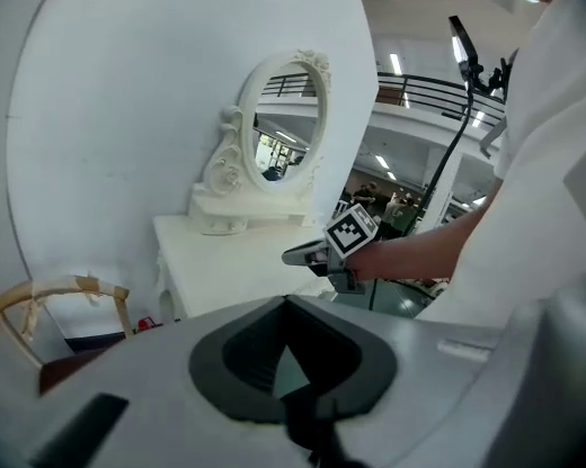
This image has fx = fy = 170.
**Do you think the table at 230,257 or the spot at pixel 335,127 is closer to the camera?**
table at 230,257

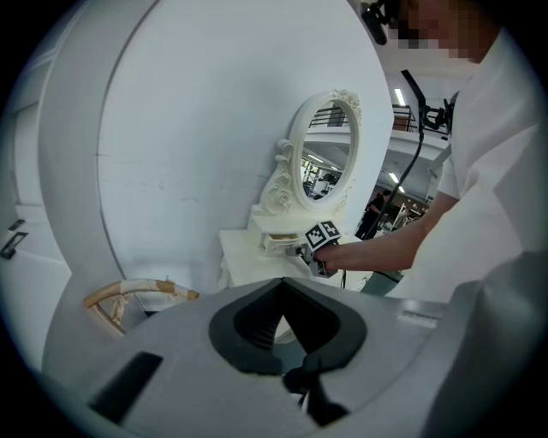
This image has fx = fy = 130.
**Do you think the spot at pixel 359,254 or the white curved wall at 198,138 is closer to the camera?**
spot at pixel 359,254

